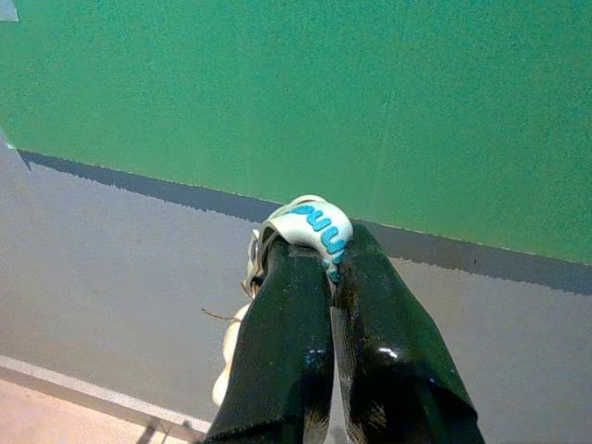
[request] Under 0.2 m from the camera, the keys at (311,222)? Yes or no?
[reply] yes
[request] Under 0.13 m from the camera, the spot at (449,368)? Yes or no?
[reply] yes
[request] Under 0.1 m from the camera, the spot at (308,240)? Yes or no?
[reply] yes
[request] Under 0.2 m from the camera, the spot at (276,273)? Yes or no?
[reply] yes
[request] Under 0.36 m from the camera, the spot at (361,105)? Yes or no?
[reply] yes
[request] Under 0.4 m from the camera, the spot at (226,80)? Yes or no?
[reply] yes
